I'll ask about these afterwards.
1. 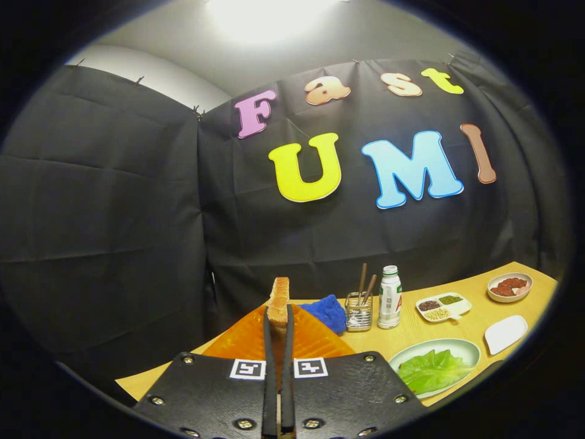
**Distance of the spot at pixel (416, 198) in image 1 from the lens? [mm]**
Its depth is about 633 mm.

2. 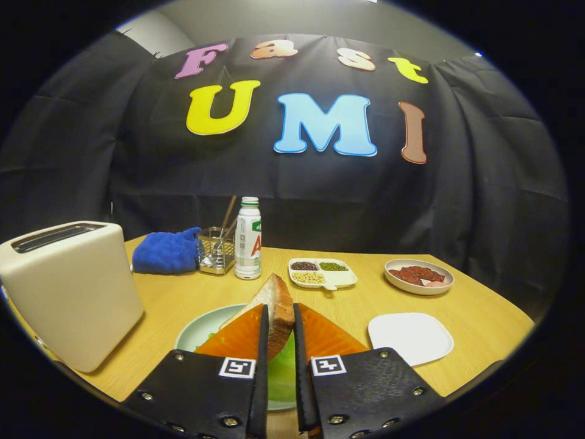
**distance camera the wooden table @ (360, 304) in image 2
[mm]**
Close to 344 mm.

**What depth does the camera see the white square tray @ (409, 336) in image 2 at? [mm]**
The depth is 218 mm.

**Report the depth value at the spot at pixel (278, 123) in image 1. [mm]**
Roughly 884 mm.

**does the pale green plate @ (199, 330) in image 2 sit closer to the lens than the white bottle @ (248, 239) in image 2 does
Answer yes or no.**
Yes

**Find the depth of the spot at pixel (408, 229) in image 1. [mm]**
I'd estimate 648 mm.

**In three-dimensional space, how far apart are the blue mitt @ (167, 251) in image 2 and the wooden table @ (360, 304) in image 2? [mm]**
Close to 450 mm.

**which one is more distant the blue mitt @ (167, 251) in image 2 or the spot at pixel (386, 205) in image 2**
I'd go with the spot at pixel (386, 205) in image 2.

